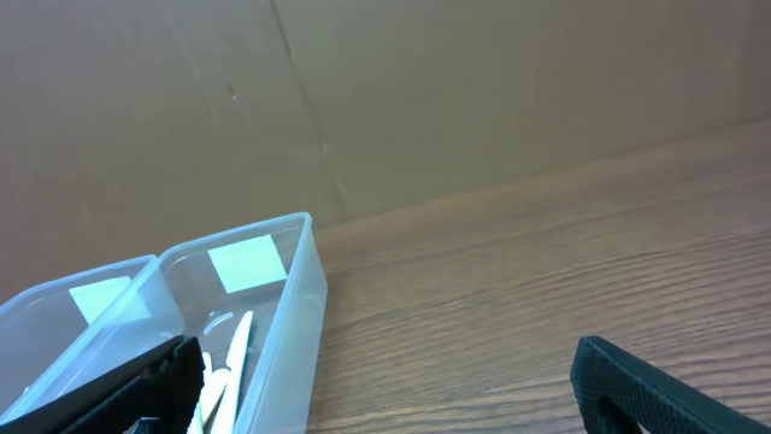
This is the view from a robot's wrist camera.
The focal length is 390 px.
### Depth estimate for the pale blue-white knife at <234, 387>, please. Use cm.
36.5 cm.

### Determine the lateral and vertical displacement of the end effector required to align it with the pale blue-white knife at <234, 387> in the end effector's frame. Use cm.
Translate 14.0 cm left and 22.8 cm down.

